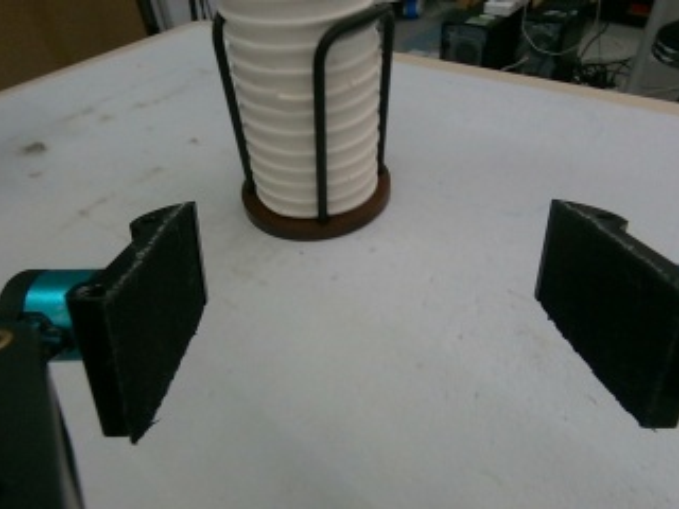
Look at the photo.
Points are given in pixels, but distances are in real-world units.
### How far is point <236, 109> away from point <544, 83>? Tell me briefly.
Roughly 32.1 centimeters.

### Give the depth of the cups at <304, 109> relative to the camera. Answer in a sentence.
Its depth is about 24.7 centimeters.

